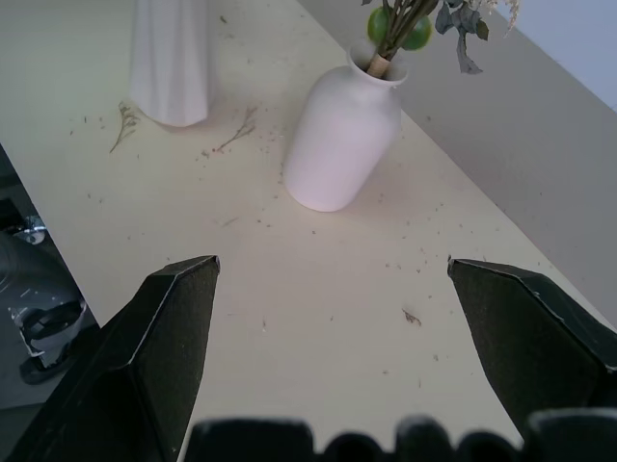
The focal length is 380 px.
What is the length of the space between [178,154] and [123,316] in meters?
0.31

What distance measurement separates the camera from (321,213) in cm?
36.9

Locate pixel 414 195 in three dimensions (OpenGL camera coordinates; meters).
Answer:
(0.120, 0.038, -0.416)

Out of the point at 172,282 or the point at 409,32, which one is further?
the point at 409,32

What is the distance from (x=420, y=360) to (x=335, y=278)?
9.8cm

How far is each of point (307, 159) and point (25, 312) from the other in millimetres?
531

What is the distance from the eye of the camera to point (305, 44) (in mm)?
494

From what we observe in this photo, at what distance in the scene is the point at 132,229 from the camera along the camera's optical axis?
301 millimetres

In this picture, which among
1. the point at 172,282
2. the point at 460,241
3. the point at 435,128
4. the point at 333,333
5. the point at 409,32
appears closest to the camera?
the point at 172,282

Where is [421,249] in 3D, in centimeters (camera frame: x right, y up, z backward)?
(11.8, -1.9, -38.3)

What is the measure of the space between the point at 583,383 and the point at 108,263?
0.958ft

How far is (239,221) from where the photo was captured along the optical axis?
0.34m

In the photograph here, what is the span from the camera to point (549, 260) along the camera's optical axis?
1.409 ft

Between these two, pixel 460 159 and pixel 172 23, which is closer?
pixel 172 23

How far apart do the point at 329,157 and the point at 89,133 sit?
0.21 meters

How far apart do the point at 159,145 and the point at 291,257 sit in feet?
0.52

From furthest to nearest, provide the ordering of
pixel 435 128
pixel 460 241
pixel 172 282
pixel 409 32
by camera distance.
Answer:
pixel 435 128 > pixel 460 241 > pixel 409 32 > pixel 172 282

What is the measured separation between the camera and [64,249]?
27.7 centimetres

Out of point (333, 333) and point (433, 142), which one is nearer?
point (333, 333)

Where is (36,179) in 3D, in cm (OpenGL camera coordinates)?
(-21.0, 4.0, -29.7)

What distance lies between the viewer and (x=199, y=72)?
1.066ft

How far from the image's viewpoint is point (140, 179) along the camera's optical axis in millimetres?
326

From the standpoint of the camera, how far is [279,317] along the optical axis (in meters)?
0.30
